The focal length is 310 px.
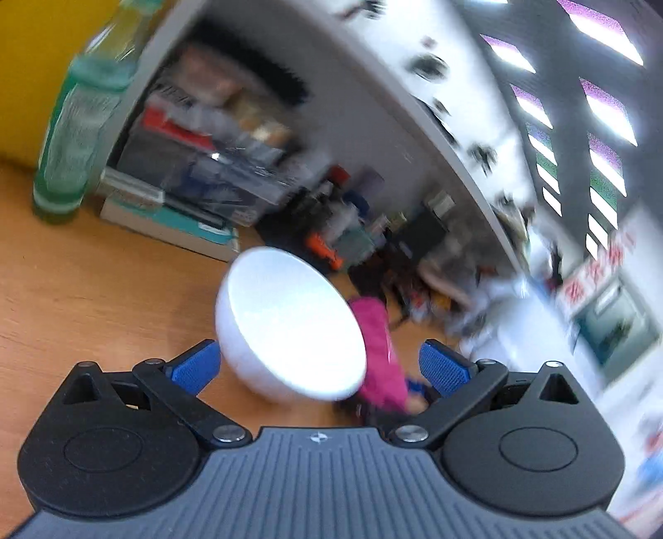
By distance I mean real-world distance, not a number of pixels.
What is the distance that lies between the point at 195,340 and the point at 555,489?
0.816ft

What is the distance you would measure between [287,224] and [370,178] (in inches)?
7.71

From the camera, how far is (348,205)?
0.481m

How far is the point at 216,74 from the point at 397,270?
17.28 inches

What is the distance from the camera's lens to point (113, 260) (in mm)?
209

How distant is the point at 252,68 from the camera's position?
0.278 metres

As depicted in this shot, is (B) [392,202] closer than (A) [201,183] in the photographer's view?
No

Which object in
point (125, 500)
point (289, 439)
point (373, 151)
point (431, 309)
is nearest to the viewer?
point (125, 500)

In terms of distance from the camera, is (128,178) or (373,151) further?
(373,151)

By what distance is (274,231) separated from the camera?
40.8cm

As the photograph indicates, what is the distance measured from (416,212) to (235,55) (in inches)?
18.40

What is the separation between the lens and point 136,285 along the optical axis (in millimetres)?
216

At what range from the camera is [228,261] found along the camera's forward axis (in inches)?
12.32

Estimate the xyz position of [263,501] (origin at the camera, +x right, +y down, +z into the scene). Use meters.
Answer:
(-0.011, 0.038, 0.044)

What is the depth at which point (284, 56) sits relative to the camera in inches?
12.19

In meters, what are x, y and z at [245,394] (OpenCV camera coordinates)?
(-0.066, 0.090, 0.240)

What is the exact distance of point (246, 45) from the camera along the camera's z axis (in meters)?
0.261

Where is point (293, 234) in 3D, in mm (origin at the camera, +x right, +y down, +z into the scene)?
(-45, -69, 420)

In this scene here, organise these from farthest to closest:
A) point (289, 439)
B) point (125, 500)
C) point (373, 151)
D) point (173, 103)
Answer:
point (373, 151) > point (173, 103) > point (289, 439) > point (125, 500)

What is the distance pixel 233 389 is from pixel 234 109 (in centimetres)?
23.6

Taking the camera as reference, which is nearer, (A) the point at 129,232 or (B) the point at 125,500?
(B) the point at 125,500

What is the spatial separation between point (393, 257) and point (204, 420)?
512 millimetres

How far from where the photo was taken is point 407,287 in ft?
2.123
